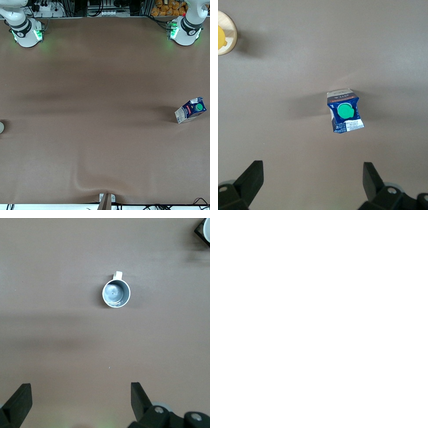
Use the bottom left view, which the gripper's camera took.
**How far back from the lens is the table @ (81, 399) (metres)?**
~0.658 m

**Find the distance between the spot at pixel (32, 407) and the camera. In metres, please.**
~0.654 m

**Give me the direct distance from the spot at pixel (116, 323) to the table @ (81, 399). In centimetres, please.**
~33.1 cm

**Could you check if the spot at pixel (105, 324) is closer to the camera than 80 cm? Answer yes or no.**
yes

